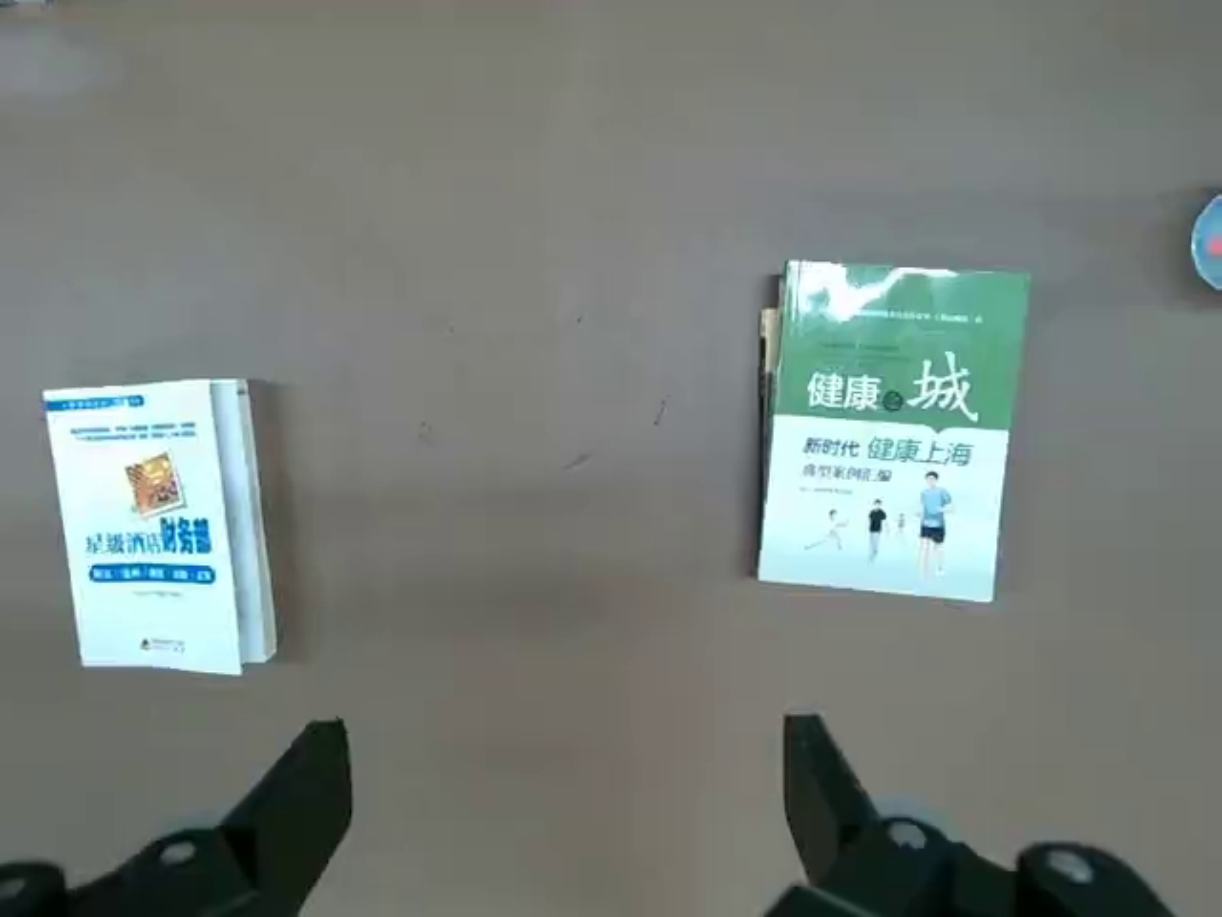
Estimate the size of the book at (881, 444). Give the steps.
Actual size ≈ 23.8 cm
Opposite edges: (868, 589), (899, 267)
Size in pixels = √((899 − 868)² + (589 − 267)²) = 323 px
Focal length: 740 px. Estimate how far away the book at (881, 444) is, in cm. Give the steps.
Distance from the camera = focal length × actual size / size in pixels = 740 × 23.8 / 323 = 54.5 cm
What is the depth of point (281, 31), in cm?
58.8
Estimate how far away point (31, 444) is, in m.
0.633
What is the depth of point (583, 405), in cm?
59.8
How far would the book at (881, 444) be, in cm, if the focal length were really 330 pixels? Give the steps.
Distance from the camera = focal length × actual size / size in pixels = 330 × 23.8 / 323 = 24.3 cm
